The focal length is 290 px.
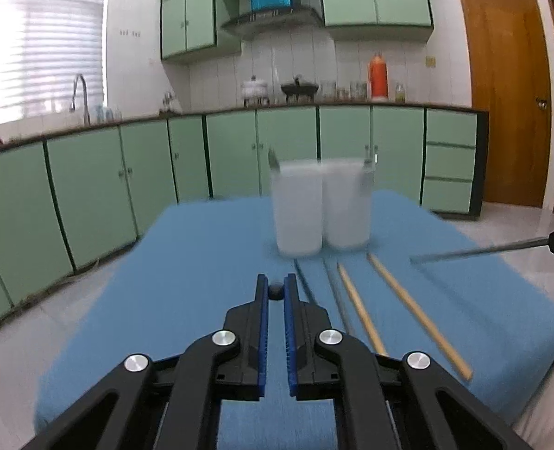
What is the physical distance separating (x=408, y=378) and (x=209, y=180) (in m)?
2.37

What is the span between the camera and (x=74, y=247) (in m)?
1.20

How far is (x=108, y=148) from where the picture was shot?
1.32 meters

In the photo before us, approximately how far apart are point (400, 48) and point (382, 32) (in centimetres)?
29.4

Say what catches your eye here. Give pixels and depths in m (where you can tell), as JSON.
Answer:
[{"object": "orange thermos", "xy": [377, 77], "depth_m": 1.604}, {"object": "counter", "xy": [229, 115], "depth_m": 2.027}, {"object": "blue-clothed table", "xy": [192, 273], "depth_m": 0.369}, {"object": "grey metal chopstick", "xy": [479, 252]}]

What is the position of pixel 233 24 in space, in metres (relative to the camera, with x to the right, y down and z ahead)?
(-0.344, -1.566, 1.806)

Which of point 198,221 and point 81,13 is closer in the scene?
point 198,221

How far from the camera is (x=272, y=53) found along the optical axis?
2209mm

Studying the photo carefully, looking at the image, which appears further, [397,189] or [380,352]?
[397,189]

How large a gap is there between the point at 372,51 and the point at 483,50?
1.00 m

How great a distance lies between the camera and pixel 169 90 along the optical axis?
234.7 centimetres

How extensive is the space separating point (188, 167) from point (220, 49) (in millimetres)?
1105

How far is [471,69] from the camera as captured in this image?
1.65 metres

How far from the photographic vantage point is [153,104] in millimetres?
2188

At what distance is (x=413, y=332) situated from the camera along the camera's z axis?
24.0cm

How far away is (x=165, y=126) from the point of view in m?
1.74

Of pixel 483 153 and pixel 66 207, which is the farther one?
pixel 483 153

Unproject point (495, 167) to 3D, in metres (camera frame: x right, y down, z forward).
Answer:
(1.878, -0.462, 1.876)
